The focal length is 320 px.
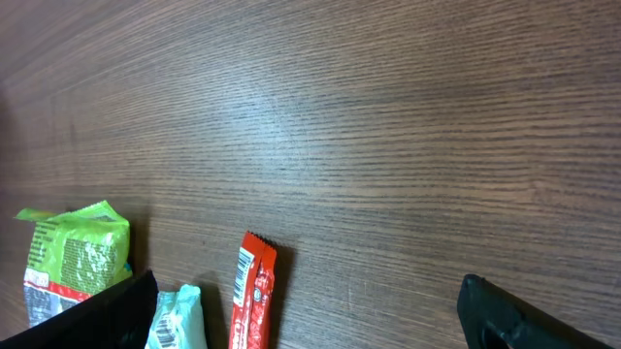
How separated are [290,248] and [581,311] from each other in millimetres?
129

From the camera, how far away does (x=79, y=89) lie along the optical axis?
29.2 cm

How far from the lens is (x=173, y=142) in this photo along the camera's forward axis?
0.23 m

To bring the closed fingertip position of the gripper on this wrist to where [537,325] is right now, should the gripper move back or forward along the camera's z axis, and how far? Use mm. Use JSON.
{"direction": "back", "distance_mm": 31}

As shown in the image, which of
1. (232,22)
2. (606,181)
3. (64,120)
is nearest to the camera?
(606,181)

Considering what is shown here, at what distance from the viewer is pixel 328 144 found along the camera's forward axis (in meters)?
0.17

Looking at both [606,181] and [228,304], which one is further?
[228,304]

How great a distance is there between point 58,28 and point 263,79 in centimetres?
26.7

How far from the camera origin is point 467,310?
0.295 ft

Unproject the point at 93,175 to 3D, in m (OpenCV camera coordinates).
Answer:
(-0.195, 0.002, 0.285)

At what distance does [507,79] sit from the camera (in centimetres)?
12.6

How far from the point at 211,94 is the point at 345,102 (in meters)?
0.10

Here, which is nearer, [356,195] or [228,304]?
[356,195]

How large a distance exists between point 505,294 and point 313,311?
11.8 centimetres

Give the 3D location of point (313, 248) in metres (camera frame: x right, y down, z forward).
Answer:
(0.004, 0.041, 0.173)

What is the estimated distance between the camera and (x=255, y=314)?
182 mm

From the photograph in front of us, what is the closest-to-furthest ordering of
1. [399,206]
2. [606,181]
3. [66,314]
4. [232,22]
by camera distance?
[66,314]
[606,181]
[399,206]
[232,22]

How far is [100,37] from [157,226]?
0.573 ft

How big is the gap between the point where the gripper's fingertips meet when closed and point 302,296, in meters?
0.09

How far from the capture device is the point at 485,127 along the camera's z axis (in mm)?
130

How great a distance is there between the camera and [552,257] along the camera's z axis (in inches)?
4.74

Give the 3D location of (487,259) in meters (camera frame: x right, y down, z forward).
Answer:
(0.076, 0.036, 0.131)

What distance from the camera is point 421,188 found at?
0.14m

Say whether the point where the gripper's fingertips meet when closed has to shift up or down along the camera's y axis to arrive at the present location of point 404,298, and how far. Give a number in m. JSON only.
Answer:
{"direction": "down", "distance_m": 0.024}

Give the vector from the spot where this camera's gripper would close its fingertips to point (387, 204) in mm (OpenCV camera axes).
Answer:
(39, -20, 57)

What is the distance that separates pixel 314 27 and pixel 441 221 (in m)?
0.12
